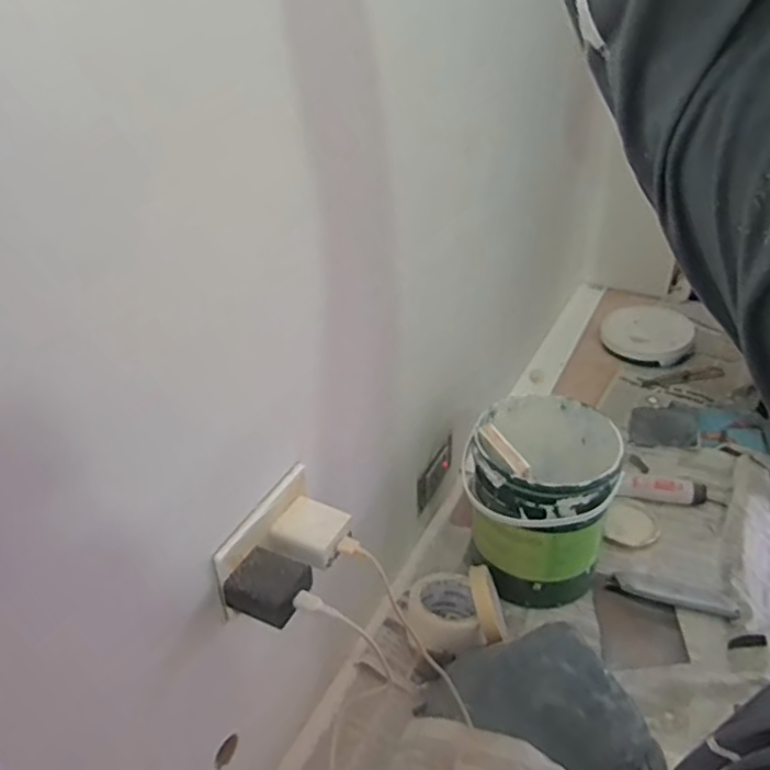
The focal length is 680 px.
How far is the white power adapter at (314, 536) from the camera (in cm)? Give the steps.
Edge pixels: (271, 526), (337, 554)
True size ≈ 6.0 cm
Size in pixels = √((337 - 271)² + (554 - 526)²) = 72 px
Depth = focal length × true size / size in pixels = 680 × 6.0 / 72 = 56.7 cm
